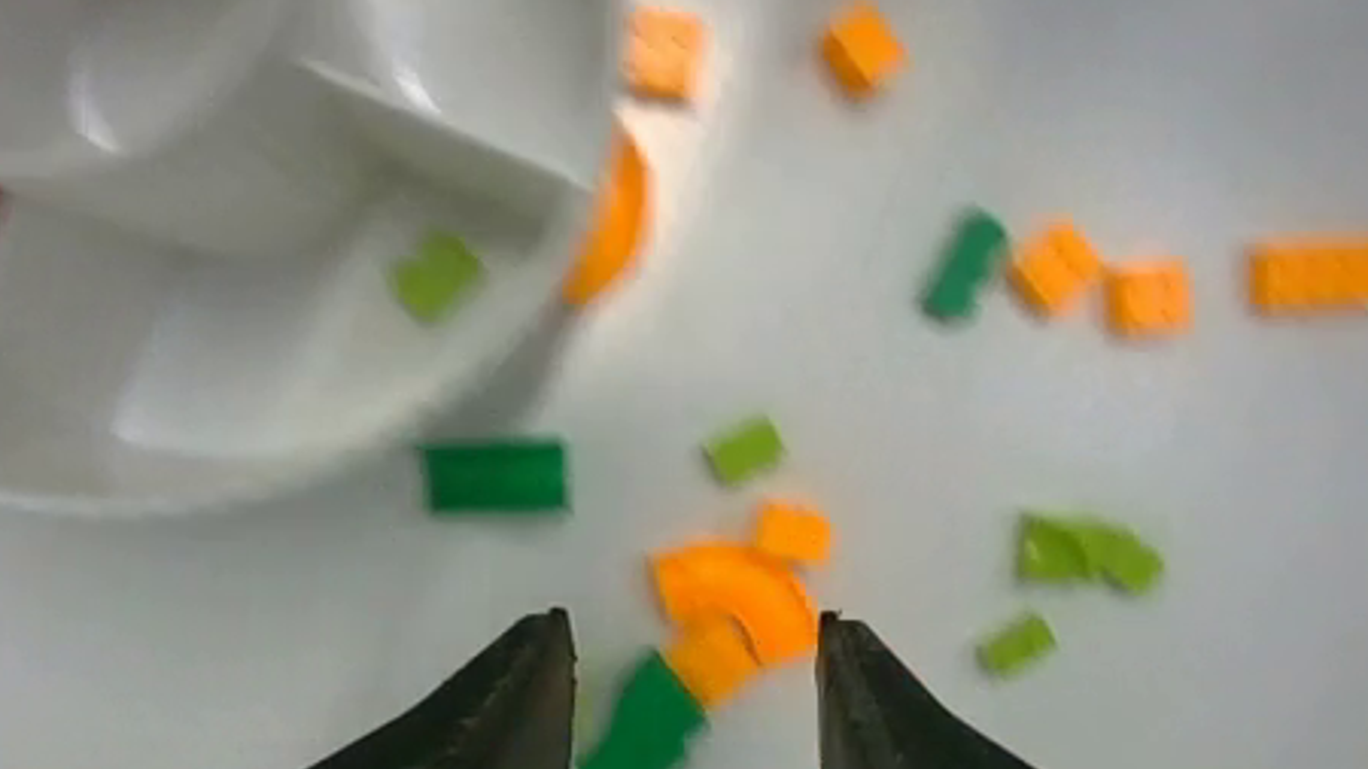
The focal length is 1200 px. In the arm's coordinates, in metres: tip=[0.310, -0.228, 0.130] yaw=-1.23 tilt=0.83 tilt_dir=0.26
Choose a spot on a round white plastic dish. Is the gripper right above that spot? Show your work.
Round white plastic dish: at (120, 369)
Spot straight below the gripper: (667, 561)
Gap right in the image ≈ -0.101 m
Gap up in the image ≈ 0.041 m
Image right, in the arm's axes = (cos(yaw), sin(yaw)) = (cos(-1.23), sin(-1.23)) = (0.334, -0.942)
Image up, in the arm's axes = (-sin(yaw), cos(yaw)) = (0.942, 0.334)
Move = gap right × image right + gap up × image up = -0.101 × (0.334, -0.942) + 0.041 × (0.942, 0.334) = (0.005, 0.109) m
Target = tip + move = (0.310, -0.228) + (0.005, 0.109) = (0.315, -0.119) m
Distance to move = √(0.005² + 0.109²) = 0.109 m
Lined up (within 0.02 m)? 0.109 ≥ 0.02, so no
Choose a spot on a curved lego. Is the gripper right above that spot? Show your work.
Curved lego: at (621, 223)
Spot straight below the gripper: (667, 561)
Gap right in the image ≈ -0.009 m
Gap up in the image ≈ 0.074 m
Image right, in the arm's axes = (cos(yaw), sin(yaw)) = (cos(-1.23), sin(-1.23)) = (0.334, -0.942)
Image up, in the arm's axes = (-sin(yaw), cos(yaw)) = (0.942, 0.334)
Move = gap right × image right + gap up × image up = -0.009 × (0.334, -0.942) + 0.074 × (0.942, 0.334) = (0.067, 0.033) m
Target = tip + move = (0.310, -0.228) + (0.067, 0.033) = (0.377, -0.195) m
Distance to move = √(0.067² + 0.033²) = 0.075 m
Lined up (within 0.02 m)? 0.075 ≥ 0.02, so no
